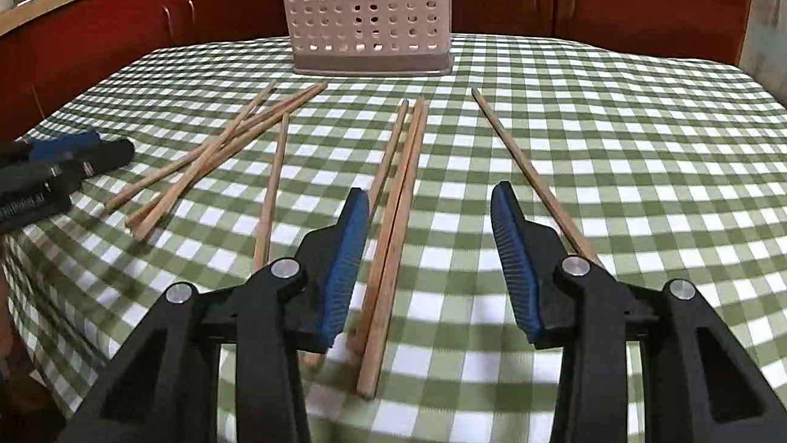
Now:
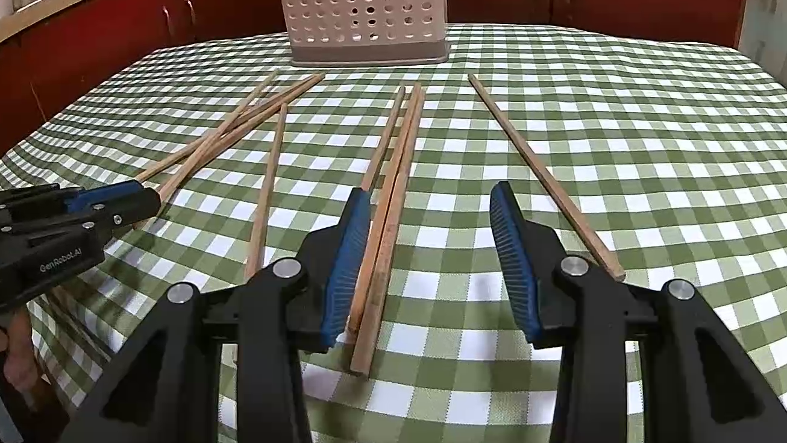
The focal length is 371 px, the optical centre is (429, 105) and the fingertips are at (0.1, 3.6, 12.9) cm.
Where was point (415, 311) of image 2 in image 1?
[419, 332]
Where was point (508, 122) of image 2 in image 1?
[512, 139]
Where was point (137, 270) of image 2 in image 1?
[137, 282]
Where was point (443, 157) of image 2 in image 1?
[447, 175]
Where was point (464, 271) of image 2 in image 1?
[469, 294]
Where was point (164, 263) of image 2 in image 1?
[165, 275]
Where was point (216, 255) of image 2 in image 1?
[218, 270]
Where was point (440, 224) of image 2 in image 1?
[444, 245]
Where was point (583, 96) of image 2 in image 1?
[586, 114]
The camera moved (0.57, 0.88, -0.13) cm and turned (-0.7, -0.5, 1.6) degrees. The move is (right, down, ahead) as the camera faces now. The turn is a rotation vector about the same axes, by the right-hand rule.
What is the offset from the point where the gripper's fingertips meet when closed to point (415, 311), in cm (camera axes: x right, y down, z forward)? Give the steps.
Same point in image 1: (419, 332)
Lens distortion: too large to triangulate
Depth by eye: about 14.3 cm
Right of the camera: about -0.6 cm
Down from the camera: about 8.9 cm
Offset = (right, down, depth) - fingertips = (-0.6, 8.9, 14.3) - (0.1, 3.6, 12.9) = (-0.7, 5.3, 1.4) cm
Would closing now pinch that exact spot? no
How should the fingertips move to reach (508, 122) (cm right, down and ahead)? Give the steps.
Same point in image 1: (512, 139)
Lens distortion: too large to triangulate
Depth by eye: about 27.0 cm
Right of the camera: about 5.9 cm
Down from the camera: about 1.2 cm
Offset = (right, down, depth) - fingertips = (5.9, 1.2, 27.0) - (0.1, 3.6, 12.9) = (5.8, -2.4, 14.1) cm
Would closing now pinch that exact spot? no
